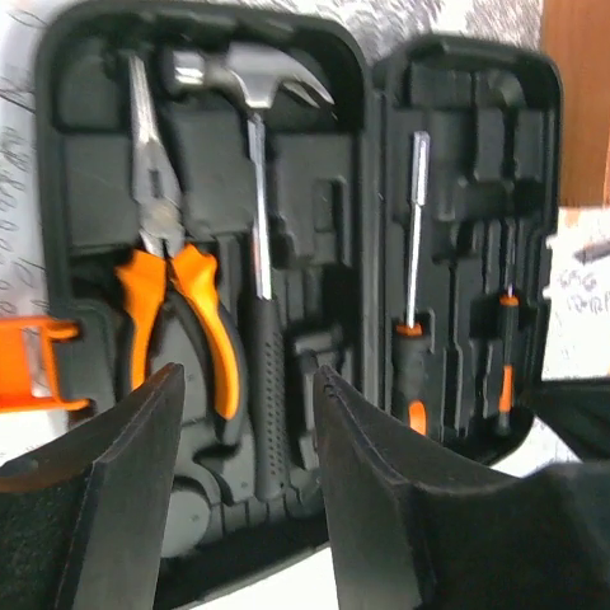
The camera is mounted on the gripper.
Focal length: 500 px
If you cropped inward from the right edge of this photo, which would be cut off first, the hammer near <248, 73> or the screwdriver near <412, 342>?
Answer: the screwdriver
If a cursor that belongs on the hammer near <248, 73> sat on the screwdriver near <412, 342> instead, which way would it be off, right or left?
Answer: right
